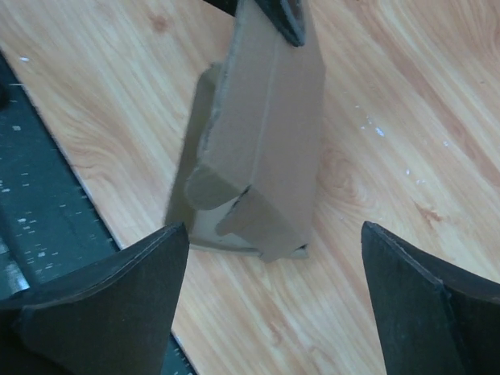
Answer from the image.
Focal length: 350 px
Operator: How far am I from the cardboard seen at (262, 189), measured at the fingertips? Answer in metres. No need to be exact. Just the number.
Robot: 0.02
